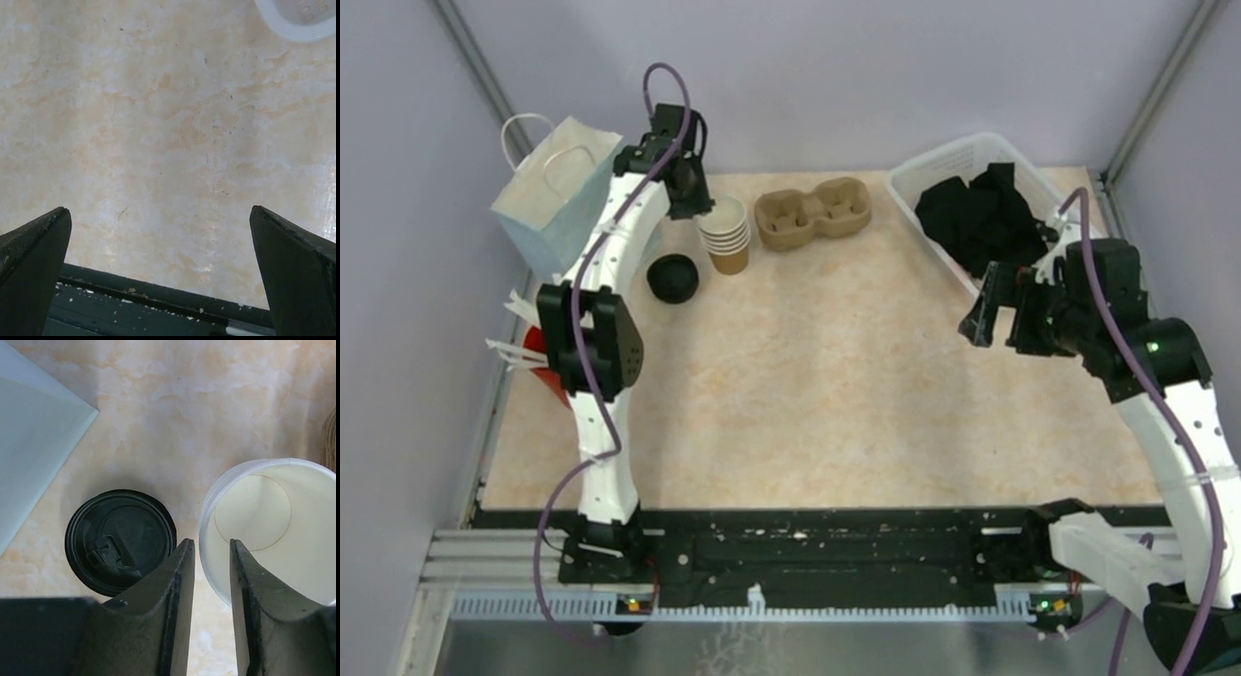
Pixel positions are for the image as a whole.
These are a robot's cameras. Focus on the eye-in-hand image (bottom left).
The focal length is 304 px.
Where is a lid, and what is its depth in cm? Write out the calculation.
Position in the image: (119, 542)
Opposite edges: (73, 571), (161, 504)
Size in the image = √((161 - 73)² + (571 - 504)²) = 111 px
True size ≈ 9.4 cm
Distance = focal length × true size / size in the image = 304 × 9.4 / 111 = 25.7 cm
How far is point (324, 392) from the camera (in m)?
0.282
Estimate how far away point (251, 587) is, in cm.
8.7
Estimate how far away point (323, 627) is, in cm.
3.8
